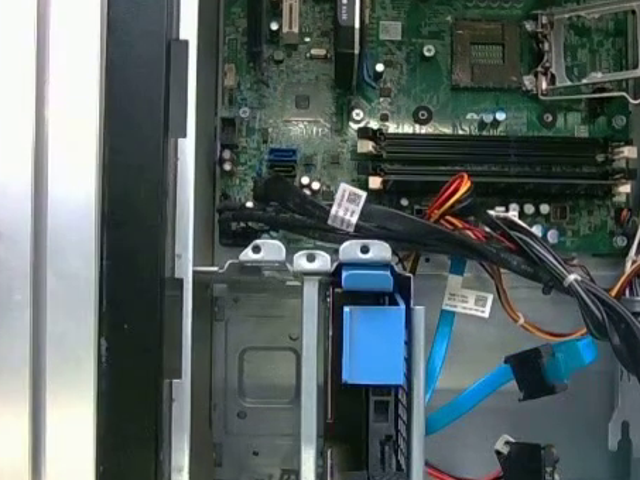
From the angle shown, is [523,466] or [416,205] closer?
[523,466]

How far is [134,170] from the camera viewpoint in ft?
0.570

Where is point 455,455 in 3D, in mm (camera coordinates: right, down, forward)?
(83, 132, 332)

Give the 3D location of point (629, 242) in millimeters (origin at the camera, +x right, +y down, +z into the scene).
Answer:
(182, 1, 324)

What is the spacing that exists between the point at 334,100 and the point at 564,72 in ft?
0.443

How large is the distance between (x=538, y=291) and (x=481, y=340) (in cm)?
4.6

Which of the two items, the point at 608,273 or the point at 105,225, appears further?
the point at 608,273

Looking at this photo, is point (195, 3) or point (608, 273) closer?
point (195, 3)

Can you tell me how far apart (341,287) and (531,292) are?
18.9 centimetres

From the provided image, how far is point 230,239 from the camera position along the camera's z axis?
1.069 feet

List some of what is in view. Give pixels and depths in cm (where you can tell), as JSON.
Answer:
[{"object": "disk", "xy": [373, 340], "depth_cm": 18.5}, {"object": "loose blue flat wire", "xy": [541, 367]}, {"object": "cage rails", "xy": [310, 362], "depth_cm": 18.7}]

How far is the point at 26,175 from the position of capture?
353 millimetres

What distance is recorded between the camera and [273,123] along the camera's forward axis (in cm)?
33.5

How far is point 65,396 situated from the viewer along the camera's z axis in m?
0.339

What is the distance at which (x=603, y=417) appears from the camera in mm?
333

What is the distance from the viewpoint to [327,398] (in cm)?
18.8

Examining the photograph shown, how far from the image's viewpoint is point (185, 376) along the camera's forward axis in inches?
6.87

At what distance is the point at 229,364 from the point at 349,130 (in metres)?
0.157
